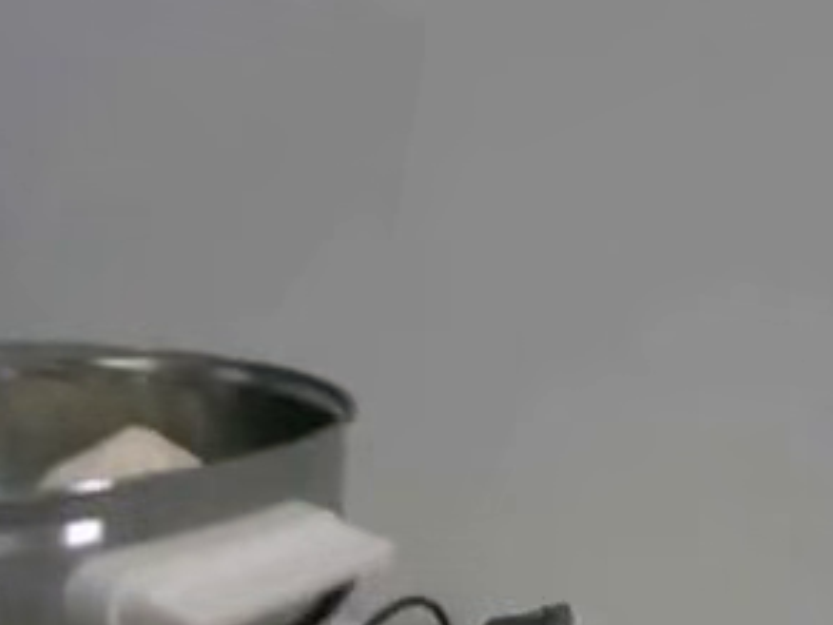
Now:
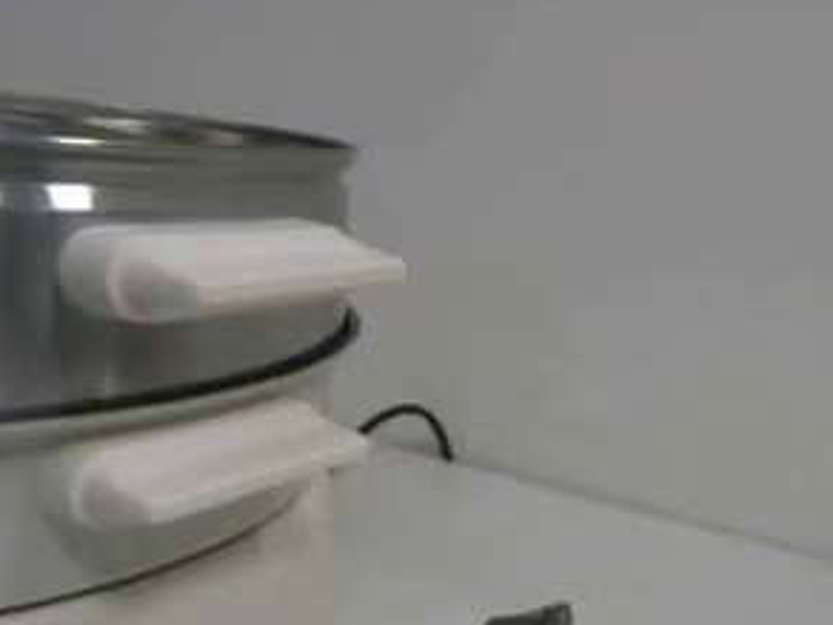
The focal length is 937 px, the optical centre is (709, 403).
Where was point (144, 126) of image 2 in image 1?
[151, 366]
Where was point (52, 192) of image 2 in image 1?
[64, 530]
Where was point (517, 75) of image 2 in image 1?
[516, 280]
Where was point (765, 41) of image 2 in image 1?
[750, 252]
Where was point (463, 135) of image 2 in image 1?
[466, 335]
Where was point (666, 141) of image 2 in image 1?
[658, 343]
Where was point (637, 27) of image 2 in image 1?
[629, 237]
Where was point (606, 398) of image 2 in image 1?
[606, 588]
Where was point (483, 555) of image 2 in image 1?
out of view
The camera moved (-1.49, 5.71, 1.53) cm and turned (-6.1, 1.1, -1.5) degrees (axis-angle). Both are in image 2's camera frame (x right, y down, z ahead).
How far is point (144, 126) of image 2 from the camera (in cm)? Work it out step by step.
In image 1: (151, 366)
Lens distortion: small
Corrected for the turn = (151, 366) rotated by (6.1, -1.1, 1.5) degrees = (123, 249)
Disparity in y = 249 - 126 = 123 px
Pixels from centre = 249 - 403 = -154 px
Depth = (focal length × move down - pixels from centre × move ahead) / disparity = (937 × 5.71 - (-154) × 1.53) / 123 = (5350.27 - (-235.62)) / 123 = 5585.89 / 123 = 45.4 cm
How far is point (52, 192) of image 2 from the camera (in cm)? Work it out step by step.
In image 1: (64, 530)
Lens distortion: small
Corrected for the turn = (64, 530) rotated by (6.1, -1.1, 1.5) degrees = (40, 413)
Disparity in y = 413 - 192 = 221 px
Pixels from centre = 413 - 403 = 10 px
Depth = (focal length × move down - pixels from centre × move ahead) / disparity = (937 × 5.71 - 10 × 1.53) / 221 = (5350.27 - 15.3) / 221 = 5334.97 / 221 = 24.1 cm
